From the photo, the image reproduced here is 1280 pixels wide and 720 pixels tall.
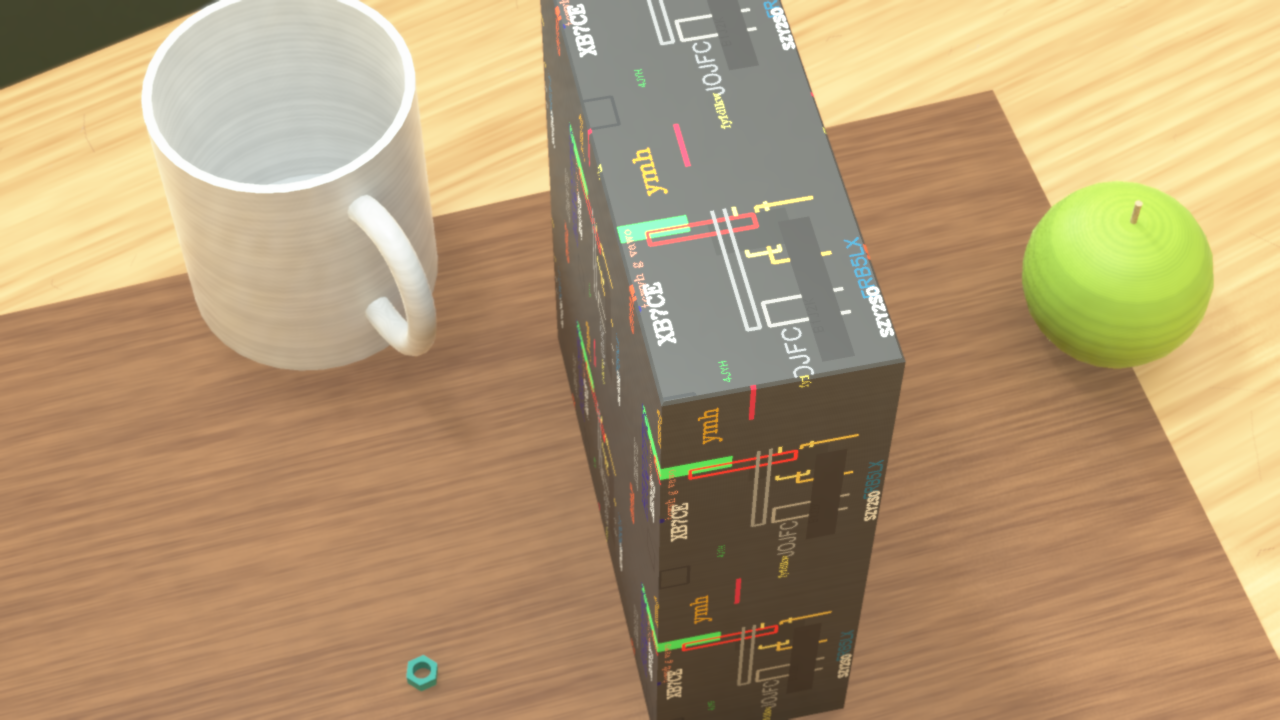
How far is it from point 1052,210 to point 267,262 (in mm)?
275

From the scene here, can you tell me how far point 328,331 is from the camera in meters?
0.785

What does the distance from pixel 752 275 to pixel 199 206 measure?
0.241 metres

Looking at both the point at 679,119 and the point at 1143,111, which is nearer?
the point at 679,119

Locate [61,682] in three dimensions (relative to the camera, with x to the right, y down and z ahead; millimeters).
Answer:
(-191, 107, 733)

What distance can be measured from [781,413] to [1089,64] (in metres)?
0.377

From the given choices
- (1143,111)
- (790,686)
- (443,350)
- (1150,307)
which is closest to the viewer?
(790,686)

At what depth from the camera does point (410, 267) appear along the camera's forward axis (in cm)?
72.8

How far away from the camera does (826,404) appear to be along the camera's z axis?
568 millimetres

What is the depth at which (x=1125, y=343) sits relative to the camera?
0.767 metres

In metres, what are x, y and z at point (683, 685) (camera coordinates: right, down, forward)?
(0.013, 0.101, 0.686)

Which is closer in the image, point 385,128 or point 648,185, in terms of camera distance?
point 648,185

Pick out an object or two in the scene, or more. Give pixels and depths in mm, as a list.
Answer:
- mug (288, 127): 824 mm

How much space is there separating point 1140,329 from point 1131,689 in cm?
12.4

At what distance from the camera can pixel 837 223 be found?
583 millimetres

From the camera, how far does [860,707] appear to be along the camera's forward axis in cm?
72.8

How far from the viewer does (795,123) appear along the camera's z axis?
602mm

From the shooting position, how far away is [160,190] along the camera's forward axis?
852mm
